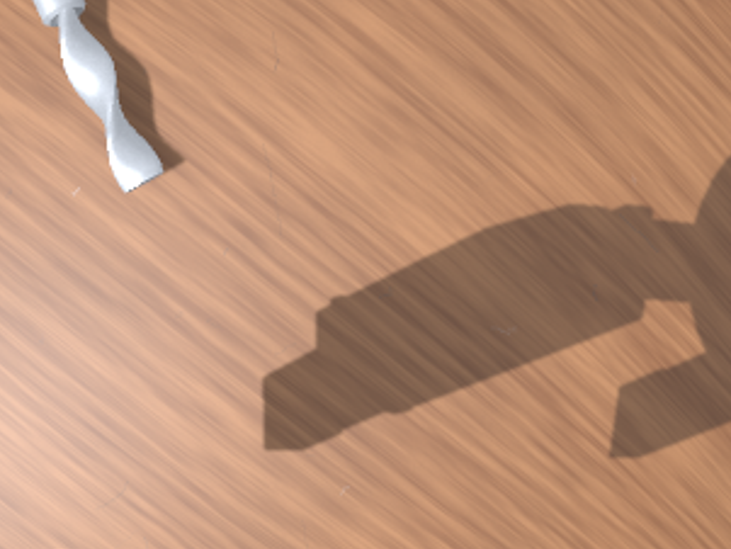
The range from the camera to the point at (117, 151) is 16.8 cm.
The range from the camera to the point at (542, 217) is 18.1 cm.
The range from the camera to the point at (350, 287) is 18.3 cm.
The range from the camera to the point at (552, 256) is 18.3 cm.
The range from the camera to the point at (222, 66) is 17.5 cm.
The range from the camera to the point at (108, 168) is 17.8 cm.
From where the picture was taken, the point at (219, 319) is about 18.4 cm away.
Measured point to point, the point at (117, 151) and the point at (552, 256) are 11.3 cm apart.
